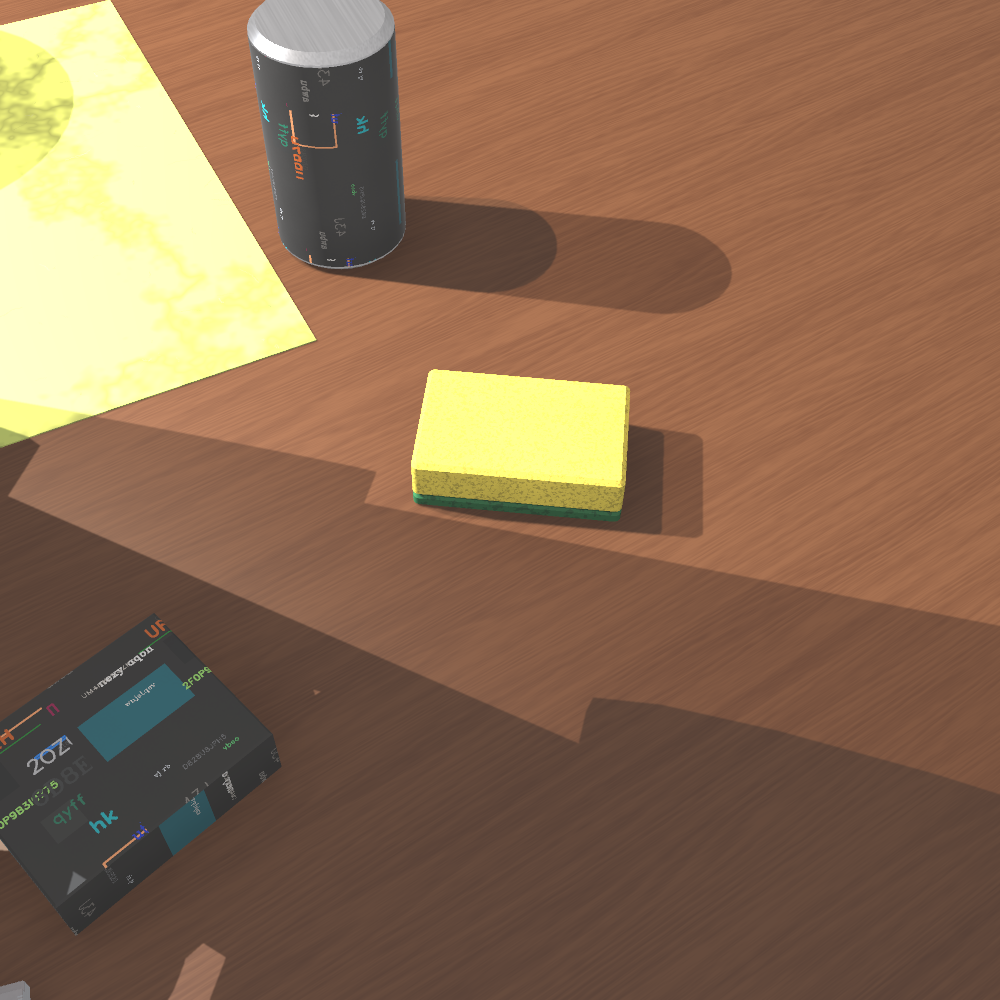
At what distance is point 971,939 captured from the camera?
417 millimetres

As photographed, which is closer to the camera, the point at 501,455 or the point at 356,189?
the point at 501,455

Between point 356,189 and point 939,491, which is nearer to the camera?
point 939,491

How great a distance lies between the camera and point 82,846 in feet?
1.33

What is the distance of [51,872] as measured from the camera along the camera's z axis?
1.307 feet

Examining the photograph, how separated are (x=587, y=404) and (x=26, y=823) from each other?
0.28 meters

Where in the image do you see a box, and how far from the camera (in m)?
[123,769], 0.421 m

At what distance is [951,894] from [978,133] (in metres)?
0.46

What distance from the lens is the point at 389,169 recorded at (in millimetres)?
591

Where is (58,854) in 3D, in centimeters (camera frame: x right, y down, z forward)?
(-14.5, 11.7, 40.2)

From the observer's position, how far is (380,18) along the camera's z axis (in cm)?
54.6

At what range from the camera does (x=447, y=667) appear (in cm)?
48.0

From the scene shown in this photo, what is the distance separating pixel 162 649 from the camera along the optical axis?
45.1cm

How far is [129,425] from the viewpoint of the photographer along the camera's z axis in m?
0.56

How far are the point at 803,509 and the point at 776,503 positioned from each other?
0.01m

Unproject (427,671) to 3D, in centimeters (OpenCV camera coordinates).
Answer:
(-2.8, 6.7, 47.9)

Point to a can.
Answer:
[331, 127]

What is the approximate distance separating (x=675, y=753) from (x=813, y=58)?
487 mm
